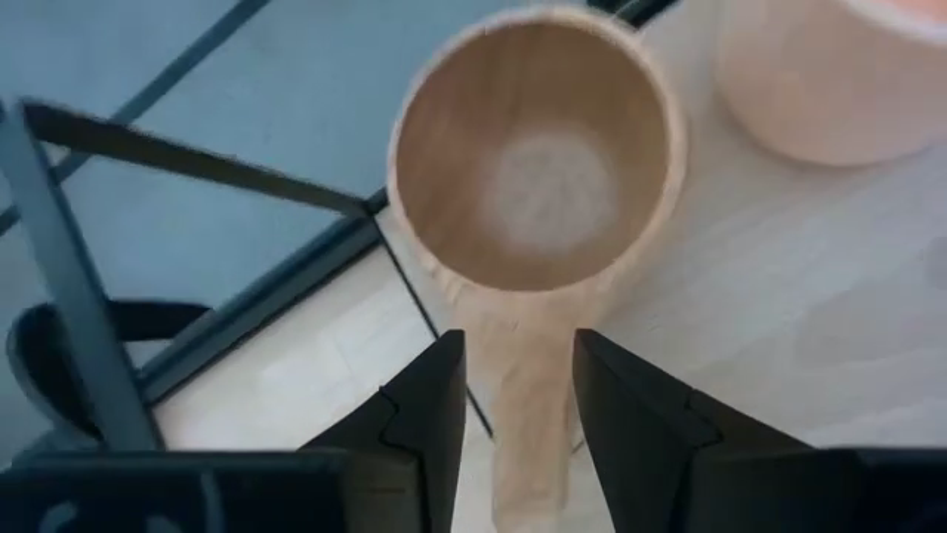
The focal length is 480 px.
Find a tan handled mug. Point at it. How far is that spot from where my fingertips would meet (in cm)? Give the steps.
Where the fingertips would meet: pixel (521, 355), depth ≈ 11.0 cm
Tan handled mug: pixel (537, 156), depth ≈ 18.0 cm
Ahead = object depth - fingertip depth = 18.0 - 11.0 = 7.0 cm
Right of the fingertips ≈ 1.3 cm
Down from the fingertips ≈ -6.2 cm
Straight-line distance = √(ahead² + right² + down²) = √(7.0² + 1.3² + (-6.2)²) = 9.4 cm
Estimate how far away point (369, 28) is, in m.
1.10
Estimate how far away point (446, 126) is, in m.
0.16
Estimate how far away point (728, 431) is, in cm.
6.2
